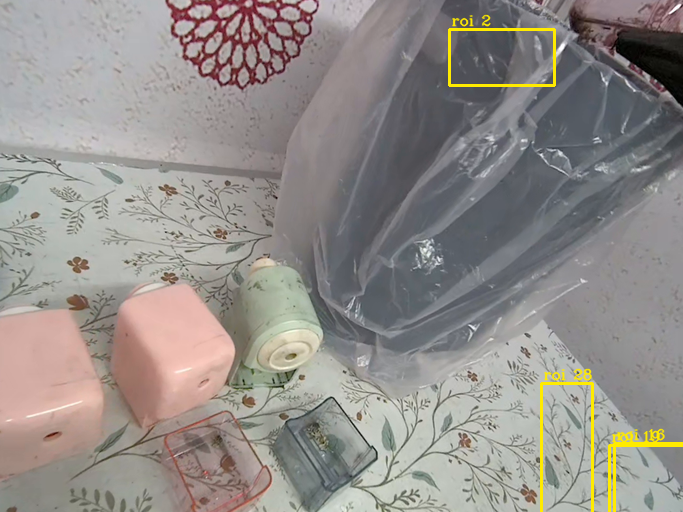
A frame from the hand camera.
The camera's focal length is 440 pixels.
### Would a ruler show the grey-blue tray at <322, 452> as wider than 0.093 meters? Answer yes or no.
No.

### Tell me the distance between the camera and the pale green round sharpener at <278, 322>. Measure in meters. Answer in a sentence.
I'd estimate 0.301 meters.

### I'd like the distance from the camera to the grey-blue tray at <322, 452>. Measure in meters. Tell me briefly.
Roughly 0.329 meters.

